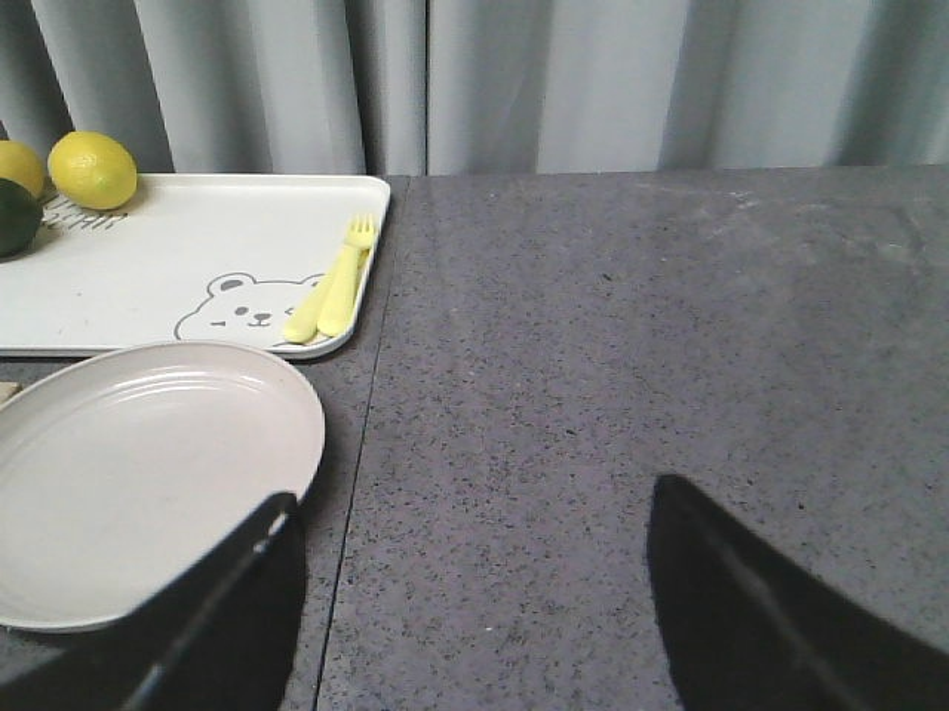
Input: Forward distance along the gripper's axis, fingertips to the plate at (143, 451) in cm?
Output: Approximately 27.5 centimeters.
Input: What lateral offset separates the plate at (143, 451) from the gripper's fingertips in cm?
Output: 19.4 centimeters left.
